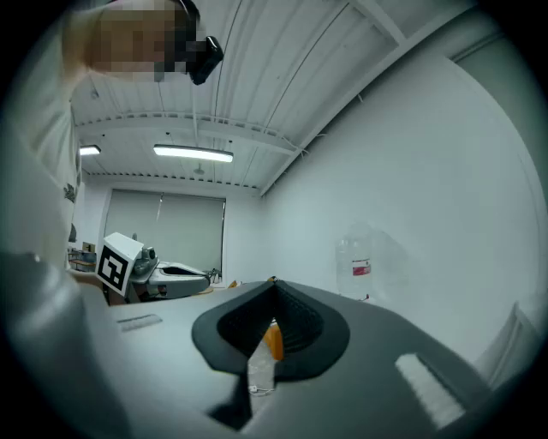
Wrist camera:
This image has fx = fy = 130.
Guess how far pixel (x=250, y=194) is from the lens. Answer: Around 3615 mm.
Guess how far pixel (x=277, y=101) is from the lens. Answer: Around 1283 mm.
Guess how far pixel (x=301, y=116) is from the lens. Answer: Around 1487 mm.
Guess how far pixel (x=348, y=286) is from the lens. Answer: Around 780 mm.
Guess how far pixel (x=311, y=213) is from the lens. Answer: Around 1803 mm.
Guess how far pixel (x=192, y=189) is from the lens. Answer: Around 3074 mm.
